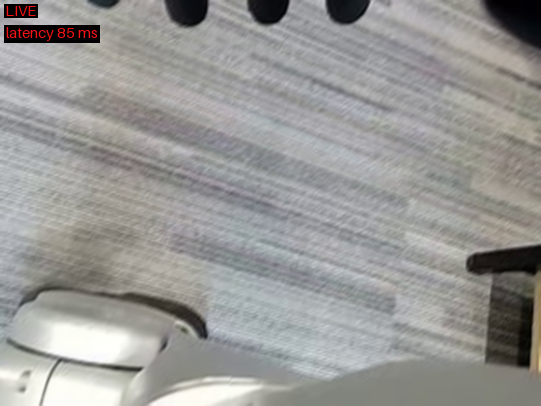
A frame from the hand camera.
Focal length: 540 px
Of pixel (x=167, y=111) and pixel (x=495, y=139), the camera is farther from pixel (x=495, y=139).
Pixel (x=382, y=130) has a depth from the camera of 77.6 centimeters.
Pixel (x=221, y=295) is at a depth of 64.0 centimeters.
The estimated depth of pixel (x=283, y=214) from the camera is 69.2 centimeters.
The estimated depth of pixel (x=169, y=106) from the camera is 66.6 centimeters.
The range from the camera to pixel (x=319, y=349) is 67.7 centimeters.
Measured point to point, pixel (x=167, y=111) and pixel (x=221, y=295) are 23.4 centimeters apart.
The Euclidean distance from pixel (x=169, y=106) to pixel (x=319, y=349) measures 35.4 centimeters.
